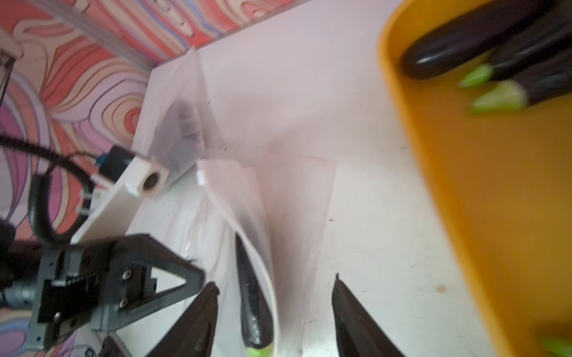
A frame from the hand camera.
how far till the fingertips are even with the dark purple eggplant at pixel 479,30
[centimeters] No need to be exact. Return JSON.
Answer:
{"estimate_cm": 16}
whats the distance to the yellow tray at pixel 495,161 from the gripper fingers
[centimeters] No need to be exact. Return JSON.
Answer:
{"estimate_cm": 23}
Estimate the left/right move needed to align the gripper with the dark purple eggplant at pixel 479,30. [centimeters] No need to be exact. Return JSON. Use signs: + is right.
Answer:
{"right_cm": 19}
